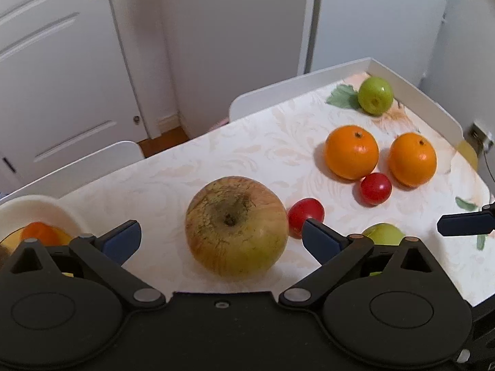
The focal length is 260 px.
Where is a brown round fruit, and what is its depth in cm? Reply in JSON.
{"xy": [236, 220], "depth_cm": 15.6}
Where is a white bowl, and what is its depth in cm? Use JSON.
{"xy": [20, 211], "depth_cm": 19.7}
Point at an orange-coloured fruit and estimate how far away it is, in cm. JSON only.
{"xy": [351, 151], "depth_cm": 21.8}
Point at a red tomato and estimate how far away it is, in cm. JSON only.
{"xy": [376, 187], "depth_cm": 20.8}
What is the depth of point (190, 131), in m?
1.278
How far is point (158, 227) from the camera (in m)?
0.217
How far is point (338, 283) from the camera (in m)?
0.066
